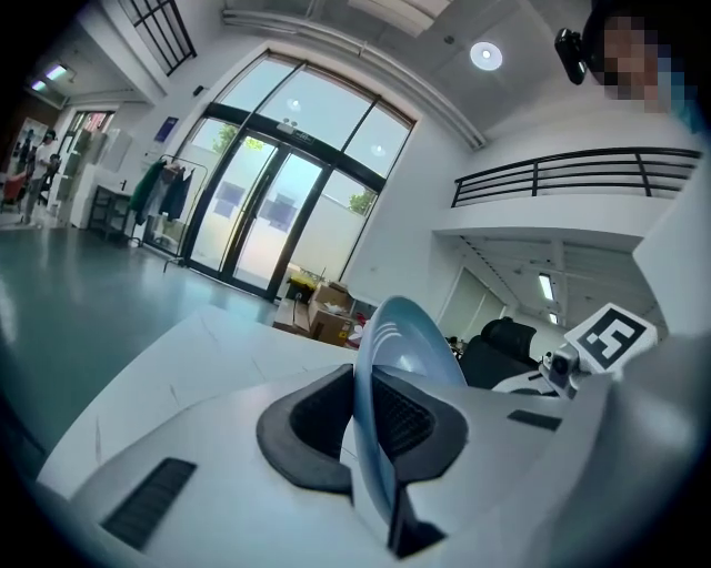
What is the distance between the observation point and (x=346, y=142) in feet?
7.80

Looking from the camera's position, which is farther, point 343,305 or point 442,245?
point 442,245

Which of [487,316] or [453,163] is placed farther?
[487,316]

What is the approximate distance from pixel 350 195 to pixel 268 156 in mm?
1484

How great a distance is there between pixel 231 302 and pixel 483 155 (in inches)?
206.97

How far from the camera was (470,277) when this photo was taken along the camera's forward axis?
354.9cm

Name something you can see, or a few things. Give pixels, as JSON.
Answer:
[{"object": "plate", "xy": [391, 338]}]

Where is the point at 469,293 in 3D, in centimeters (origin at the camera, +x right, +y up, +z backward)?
(276.2, -24.7, -364.4)

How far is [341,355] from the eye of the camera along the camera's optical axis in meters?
0.54

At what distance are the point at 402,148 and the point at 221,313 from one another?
146.73 inches

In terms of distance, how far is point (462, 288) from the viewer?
11.565 ft

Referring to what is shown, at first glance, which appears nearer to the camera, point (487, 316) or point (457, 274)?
point (457, 274)

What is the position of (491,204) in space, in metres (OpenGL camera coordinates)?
(1.998, 1.165, -1.946)

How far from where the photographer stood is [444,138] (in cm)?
264.1

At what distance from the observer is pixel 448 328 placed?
363.1cm

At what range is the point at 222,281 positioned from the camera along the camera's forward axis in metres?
2.23

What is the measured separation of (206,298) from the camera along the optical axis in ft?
5.34

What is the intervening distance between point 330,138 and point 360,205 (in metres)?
1.30
